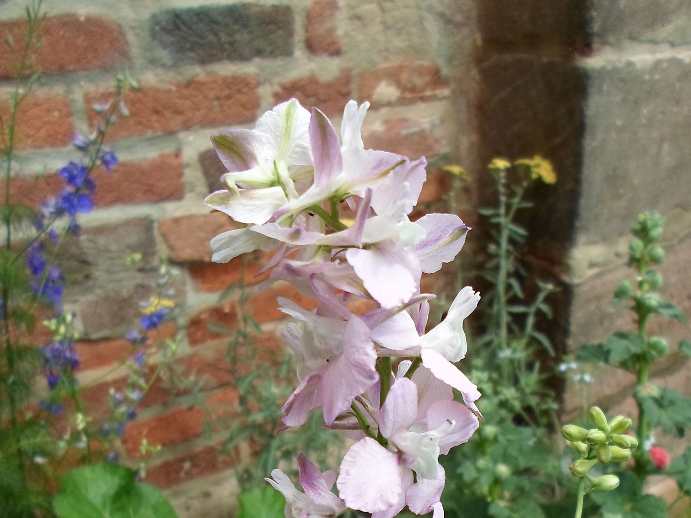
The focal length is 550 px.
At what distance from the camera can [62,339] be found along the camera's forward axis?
649 mm

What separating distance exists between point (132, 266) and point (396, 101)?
49 cm

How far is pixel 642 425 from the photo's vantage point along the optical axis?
2.28 feet

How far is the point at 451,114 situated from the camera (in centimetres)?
97

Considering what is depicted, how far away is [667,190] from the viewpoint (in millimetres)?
946

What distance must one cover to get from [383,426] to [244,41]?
0.63 meters

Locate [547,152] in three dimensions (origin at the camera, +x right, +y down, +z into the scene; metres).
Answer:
(0.33, -0.18, 0.90)

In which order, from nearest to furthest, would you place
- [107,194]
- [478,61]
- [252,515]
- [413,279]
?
[413,279] < [252,515] < [107,194] < [478,61]

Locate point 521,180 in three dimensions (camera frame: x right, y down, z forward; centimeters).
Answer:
(31, -14, 96)

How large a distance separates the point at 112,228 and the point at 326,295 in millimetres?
557

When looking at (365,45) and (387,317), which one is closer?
(387,317)

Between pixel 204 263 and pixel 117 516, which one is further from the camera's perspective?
pixel 204 263

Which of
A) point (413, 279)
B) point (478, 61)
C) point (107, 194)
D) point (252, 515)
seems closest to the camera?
point (413, 279)

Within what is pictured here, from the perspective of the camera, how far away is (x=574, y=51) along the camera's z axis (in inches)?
32.4

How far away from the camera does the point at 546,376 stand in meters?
0.98

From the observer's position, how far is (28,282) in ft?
2.13

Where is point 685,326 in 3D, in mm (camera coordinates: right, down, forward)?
(661, 131, 1064)

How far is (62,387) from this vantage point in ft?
2.20

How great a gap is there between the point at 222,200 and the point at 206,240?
54cm

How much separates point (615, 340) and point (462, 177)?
0.36 meters

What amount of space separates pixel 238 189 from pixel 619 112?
758mm

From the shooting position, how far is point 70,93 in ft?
2.21

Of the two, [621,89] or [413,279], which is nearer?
[413,279]
